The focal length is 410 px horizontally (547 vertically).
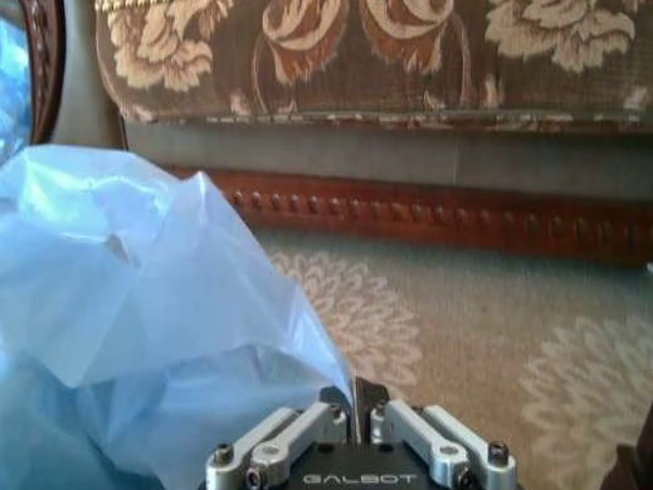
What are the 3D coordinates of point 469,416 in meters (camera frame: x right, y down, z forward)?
(0.208, 0.186, 0.587)

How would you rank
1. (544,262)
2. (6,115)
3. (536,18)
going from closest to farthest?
(536,18) < (544,262) < (6,115)

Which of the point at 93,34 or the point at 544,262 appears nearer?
the point at 93,34

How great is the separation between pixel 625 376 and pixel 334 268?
523mm

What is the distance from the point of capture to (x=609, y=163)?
0.669 meters

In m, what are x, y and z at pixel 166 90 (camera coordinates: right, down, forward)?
(-0.272, -0.197, 0.698)

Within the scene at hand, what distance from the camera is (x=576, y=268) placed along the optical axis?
83.5 centimetres

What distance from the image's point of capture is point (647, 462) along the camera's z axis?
41.9 centimetres

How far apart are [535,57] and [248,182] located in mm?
518

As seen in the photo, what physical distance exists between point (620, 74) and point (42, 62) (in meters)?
1.005

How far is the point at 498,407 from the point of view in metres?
0.598

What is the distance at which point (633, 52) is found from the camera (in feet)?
1.779

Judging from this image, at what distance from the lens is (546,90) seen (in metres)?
0.573

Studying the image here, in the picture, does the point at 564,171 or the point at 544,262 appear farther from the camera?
the point at 544,262

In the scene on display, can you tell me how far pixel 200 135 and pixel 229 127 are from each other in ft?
0.216

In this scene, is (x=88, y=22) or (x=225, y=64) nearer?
(x=225, y=64)

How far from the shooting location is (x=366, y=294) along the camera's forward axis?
2.641 ft

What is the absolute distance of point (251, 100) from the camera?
67.6 centimetres

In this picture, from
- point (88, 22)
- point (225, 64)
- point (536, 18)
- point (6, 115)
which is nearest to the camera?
point (536, 18)

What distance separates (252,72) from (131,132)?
0.339 m

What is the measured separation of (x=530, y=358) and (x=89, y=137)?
35.79 inches

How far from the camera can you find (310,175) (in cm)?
79.6

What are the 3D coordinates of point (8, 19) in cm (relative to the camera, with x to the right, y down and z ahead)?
(-63.5, -33.6, 81.7)
